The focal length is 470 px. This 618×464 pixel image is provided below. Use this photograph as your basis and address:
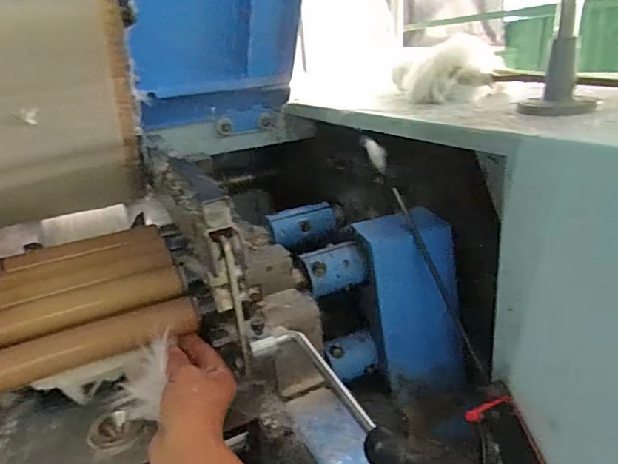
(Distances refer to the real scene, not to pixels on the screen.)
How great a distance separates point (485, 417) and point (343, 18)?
99.2 cm

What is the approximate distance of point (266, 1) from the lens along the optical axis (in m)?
0.648

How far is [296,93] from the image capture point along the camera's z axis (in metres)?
1.231

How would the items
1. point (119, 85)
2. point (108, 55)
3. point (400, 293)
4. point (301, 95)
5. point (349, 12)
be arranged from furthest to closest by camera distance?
1. point (301, 95)
2. point (349, 12)
3. point (400, 293)
4. point (119, 85)
5. point (108, 55)

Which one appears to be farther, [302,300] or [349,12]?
[349,12]

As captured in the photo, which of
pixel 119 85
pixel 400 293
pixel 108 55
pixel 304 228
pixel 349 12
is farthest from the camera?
pixel 349 12

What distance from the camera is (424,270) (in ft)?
1.810

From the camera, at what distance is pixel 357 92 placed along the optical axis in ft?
3.838

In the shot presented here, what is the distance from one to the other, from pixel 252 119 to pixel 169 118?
0.143 m

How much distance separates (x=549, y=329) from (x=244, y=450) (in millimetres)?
310

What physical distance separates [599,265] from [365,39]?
0.937 meters

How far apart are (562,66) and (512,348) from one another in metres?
0.281

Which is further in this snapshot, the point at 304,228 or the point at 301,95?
the point at 301,95

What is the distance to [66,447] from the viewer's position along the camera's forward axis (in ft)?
1.404

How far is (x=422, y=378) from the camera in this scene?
1.845 ft

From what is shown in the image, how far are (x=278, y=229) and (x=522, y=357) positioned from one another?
35.0cm

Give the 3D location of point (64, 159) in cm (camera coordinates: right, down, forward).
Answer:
(-27.0, -8.0, 51.5)

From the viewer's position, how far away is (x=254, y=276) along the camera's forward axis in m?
0.478

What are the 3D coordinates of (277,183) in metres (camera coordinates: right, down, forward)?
(-0.072, -0.111, 1.078)

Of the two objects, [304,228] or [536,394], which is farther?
[304,228]

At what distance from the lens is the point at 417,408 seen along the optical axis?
558 mm

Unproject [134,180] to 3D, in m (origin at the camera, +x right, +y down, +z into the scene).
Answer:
(-0.238, -0.071, 0.639)

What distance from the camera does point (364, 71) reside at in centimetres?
115.1
